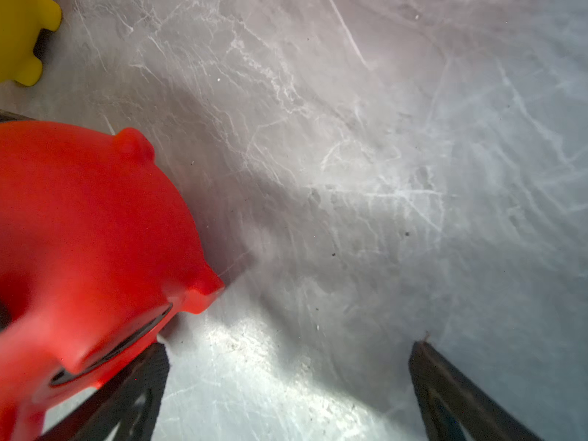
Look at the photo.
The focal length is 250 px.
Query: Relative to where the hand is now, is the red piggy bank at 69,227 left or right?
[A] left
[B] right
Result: A
